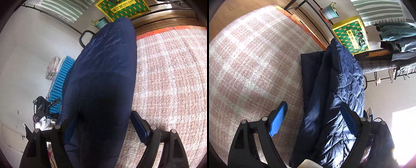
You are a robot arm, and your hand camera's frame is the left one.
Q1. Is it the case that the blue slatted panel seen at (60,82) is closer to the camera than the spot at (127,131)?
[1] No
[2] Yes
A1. 1

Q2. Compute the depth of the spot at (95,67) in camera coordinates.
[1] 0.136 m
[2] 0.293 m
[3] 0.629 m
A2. 1

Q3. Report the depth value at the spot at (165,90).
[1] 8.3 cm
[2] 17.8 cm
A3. 1

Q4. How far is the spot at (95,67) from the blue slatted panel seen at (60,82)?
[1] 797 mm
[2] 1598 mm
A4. 2

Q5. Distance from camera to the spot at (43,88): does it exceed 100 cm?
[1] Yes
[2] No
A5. 1

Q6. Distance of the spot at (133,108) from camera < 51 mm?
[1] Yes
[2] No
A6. 2

